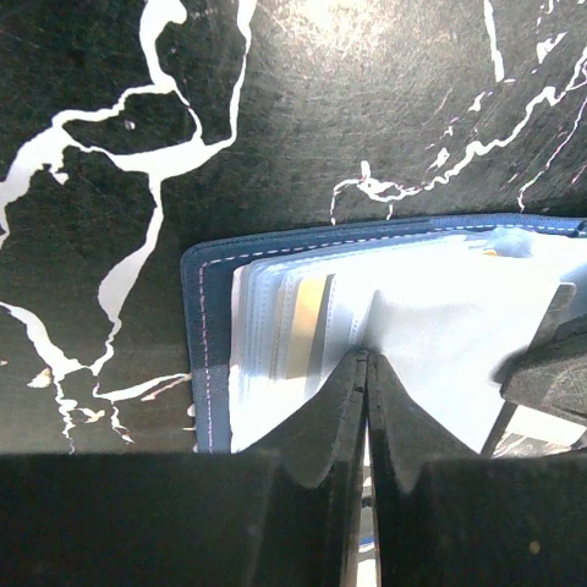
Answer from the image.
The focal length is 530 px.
- fingertip-to-navy blue case at (x=210, y=262) distance (cm): 5.5
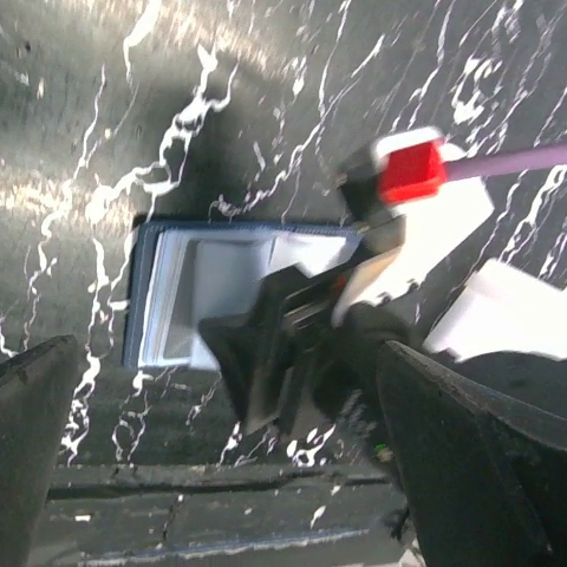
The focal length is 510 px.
- fingertip-to-navy blue case at (x=147, y=239) distance (cm): 15.9
